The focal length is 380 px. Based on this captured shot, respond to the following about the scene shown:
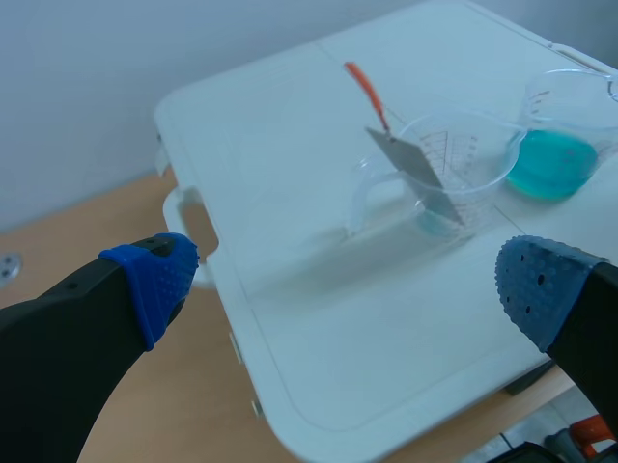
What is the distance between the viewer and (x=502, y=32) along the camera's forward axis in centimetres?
56.4

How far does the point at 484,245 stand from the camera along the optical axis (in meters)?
0.346

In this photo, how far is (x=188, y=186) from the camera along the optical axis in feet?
1.419

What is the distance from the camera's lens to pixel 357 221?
376mm

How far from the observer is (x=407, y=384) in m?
0.280

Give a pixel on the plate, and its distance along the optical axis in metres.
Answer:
[415, 169], 0.294 metres

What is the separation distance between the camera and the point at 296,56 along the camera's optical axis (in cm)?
58.5

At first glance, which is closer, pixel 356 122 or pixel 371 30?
pixel 356 122

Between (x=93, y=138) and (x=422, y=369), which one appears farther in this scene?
(x=93, y=138)

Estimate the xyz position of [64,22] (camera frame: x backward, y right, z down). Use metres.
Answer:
(-0.564, -0.372, -0.326)

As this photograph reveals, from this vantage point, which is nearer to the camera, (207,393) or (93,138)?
(207,393)

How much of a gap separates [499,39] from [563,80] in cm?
24.5

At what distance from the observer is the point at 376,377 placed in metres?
0.285

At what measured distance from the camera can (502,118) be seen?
17.71 inches

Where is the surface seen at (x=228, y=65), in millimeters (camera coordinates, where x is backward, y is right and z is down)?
(-726, -161, -335)

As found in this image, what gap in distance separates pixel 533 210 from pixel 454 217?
91mm

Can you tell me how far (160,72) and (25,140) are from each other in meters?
0.259

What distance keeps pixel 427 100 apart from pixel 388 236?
8.89 inches
